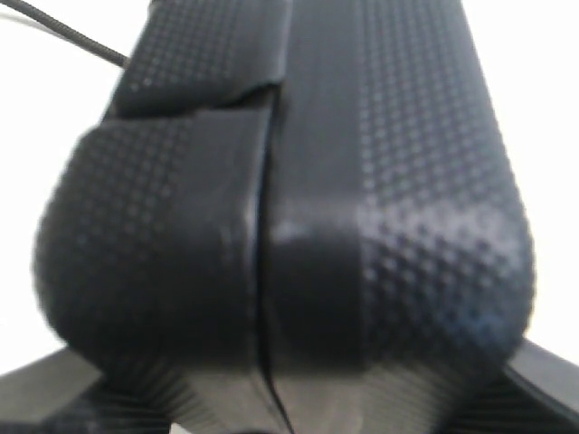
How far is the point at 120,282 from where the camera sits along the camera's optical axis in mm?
49

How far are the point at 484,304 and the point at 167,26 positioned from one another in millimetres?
54

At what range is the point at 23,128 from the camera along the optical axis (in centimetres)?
25.3

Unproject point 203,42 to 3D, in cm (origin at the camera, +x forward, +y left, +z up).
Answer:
(6.2, 1.2, 2.2)

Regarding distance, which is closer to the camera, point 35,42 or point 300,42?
point 300,42

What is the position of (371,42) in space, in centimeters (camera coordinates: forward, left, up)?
(5.9, -1.1, 2.1)

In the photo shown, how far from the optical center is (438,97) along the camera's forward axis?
0.055 metres

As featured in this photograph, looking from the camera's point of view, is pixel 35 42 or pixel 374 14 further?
pixel 35 42

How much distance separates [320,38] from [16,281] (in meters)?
0.208

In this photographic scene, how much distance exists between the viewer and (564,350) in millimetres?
346

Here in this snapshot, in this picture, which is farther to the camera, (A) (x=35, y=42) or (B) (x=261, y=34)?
(A) (x=35, y=42)

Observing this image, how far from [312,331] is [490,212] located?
0.023m

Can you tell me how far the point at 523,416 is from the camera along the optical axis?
2.46 inches

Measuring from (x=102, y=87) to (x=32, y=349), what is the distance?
16.9cm

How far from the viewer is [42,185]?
0.240 metres

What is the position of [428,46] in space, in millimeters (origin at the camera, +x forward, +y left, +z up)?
(59, -18, 20)

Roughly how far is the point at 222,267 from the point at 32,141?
24.8 centimetres

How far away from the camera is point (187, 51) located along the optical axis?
0.061 meters

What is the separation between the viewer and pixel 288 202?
0.050 metres

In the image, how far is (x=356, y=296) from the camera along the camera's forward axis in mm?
48
